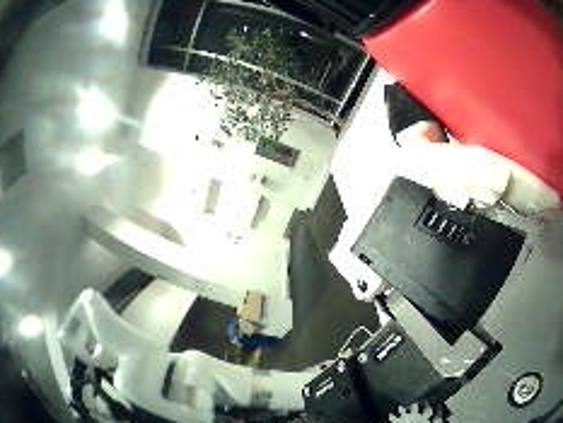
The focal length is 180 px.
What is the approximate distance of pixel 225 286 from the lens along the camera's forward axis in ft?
9.438

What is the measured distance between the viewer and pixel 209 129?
3.088m

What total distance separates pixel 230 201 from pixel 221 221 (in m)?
0.570

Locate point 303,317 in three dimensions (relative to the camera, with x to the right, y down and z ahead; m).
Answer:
(0.260, 1.470, 2.316)

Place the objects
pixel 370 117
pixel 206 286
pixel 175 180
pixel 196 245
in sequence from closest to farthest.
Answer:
pixel 370 117
pixel 206 286
pixel 175 180
pixel 196 245

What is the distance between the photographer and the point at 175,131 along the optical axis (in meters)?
3.148

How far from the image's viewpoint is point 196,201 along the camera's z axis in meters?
3.908

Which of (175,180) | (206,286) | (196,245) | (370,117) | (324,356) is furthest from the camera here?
(196,245)

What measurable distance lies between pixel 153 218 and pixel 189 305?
236.0 cm

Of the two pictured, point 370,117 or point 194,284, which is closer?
point 370,117

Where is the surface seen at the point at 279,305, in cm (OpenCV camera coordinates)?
(-7.2, 151.0, 277.7)

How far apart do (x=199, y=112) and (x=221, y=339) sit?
485.5cm

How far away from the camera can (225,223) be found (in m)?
4.176

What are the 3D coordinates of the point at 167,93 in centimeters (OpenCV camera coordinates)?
(-224.2, -217.3, 279.0)

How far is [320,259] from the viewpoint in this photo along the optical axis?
2.464 meters

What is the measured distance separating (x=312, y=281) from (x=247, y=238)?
229.6 centimetres

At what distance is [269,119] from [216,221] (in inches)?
113.47

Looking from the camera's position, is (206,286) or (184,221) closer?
(206,286)

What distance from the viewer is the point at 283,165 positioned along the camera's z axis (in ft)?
10.939

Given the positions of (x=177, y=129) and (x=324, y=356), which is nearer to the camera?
(x=324, y=356)

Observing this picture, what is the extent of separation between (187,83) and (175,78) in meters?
0.316

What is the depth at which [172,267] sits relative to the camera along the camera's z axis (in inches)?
110.00

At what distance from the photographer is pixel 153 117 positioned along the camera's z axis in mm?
3005
